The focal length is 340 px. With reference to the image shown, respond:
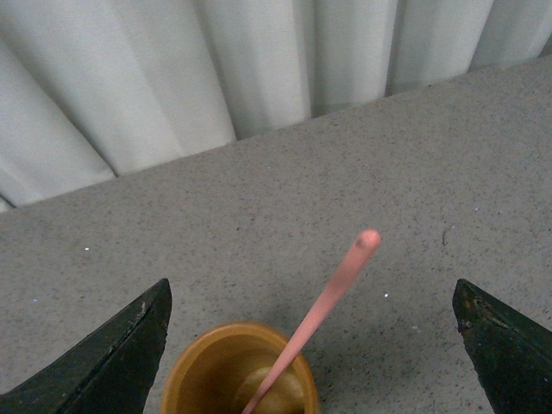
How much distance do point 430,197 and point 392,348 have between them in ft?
0.556

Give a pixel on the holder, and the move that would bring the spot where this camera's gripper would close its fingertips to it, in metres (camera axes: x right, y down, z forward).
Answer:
(191, 366), offset (-0.056, 0.066, 0.094)

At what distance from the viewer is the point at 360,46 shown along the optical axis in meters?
0.430

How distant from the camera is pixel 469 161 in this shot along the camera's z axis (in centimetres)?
39.4

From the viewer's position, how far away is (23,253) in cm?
40.3

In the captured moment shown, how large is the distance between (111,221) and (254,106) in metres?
0.234

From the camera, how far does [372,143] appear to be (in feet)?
1.403

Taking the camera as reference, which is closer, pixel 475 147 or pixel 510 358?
pixel 510 358

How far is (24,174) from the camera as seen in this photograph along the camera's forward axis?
0.405 meters

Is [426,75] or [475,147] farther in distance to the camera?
[426,75]

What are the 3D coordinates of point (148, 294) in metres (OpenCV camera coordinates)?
(-0.033, 0.022, 0.089)

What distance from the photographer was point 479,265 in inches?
12.82

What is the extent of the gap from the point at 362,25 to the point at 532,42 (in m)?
0.268

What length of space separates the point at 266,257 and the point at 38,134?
0.280 metres

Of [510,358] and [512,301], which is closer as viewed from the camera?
[510,358]

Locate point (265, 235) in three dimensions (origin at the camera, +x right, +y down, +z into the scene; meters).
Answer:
(-0.012, 0.027, 0.373)

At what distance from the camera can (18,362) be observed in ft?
1.088

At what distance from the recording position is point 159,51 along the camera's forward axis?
341 millimetres
